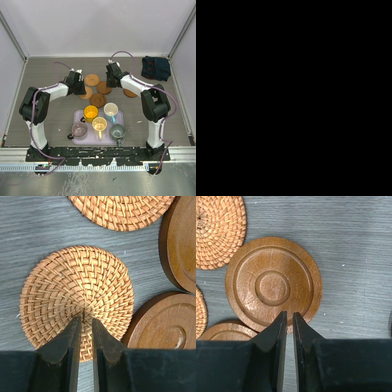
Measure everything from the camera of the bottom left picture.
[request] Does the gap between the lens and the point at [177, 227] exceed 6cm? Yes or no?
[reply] yes
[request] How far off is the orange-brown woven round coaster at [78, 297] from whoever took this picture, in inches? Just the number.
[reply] 5.7
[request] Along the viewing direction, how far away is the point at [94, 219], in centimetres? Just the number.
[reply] 13.8
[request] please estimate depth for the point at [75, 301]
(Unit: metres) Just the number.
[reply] 0.144
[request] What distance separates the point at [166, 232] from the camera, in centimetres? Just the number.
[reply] 16.0
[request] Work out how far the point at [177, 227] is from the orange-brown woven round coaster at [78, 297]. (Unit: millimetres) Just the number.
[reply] 103
